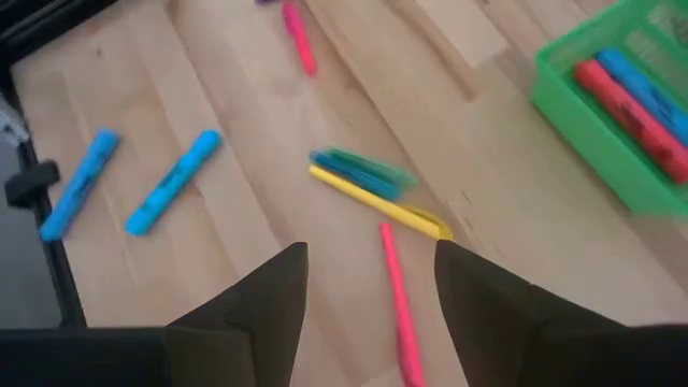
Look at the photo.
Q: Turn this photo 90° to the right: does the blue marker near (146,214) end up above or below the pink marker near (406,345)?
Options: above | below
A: above
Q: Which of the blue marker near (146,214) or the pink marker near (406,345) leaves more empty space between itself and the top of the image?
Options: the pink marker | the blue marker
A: the pink marker
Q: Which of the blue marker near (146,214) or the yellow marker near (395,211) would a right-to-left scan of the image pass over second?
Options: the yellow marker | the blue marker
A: the blue marker
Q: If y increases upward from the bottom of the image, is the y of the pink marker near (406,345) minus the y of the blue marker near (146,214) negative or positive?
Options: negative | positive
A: negative
